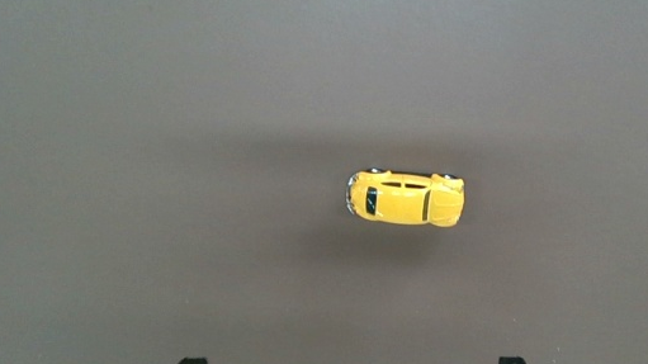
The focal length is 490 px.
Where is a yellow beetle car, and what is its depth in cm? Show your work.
Pixel: (383, 195)
Opposite edges: (346, 192), (463, 202)
Size in pixels = sqrt((463 - 346)^2 + (202 - 192)^2) = 117 px
True size: about 10.9 cm
Depth = focal length * true size / size in pixels = 490 * 10.9 / 117 = 45.6 cm
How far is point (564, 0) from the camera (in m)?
0.425
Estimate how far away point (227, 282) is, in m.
0.496
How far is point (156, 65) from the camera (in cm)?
43.8
